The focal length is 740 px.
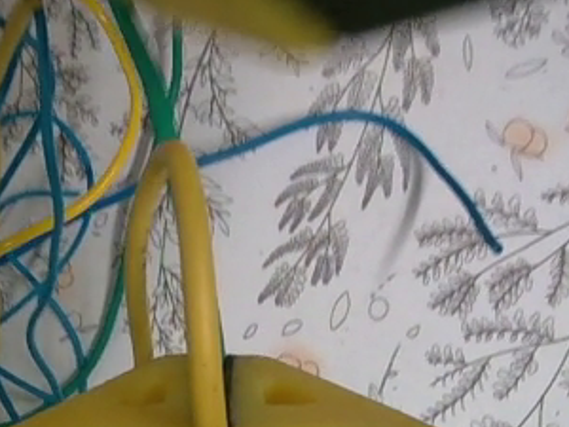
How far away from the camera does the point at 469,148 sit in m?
0.233

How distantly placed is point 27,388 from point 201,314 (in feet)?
0.523

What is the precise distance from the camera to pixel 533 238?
0.231 metres

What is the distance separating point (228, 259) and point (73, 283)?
47 mm

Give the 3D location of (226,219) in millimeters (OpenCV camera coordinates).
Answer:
(-18, 1, 226)

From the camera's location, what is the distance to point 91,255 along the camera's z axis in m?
0.221

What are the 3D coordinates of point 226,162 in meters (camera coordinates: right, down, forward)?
(-0.018, -0.016, 0.228)

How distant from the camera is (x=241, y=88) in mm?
231

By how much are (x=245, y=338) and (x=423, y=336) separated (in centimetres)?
5.2

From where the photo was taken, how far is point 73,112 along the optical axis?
226 mm

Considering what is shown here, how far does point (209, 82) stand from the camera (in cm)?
23.0

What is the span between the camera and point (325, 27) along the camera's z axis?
0.064 metres

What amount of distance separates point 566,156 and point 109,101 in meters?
0.142

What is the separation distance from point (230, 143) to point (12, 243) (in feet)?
0.239

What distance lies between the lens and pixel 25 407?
215mm

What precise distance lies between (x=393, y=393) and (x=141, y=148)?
10.3cm

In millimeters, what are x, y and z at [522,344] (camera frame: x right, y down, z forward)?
(68, 37, 227)

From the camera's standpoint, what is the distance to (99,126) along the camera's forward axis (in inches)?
8.91
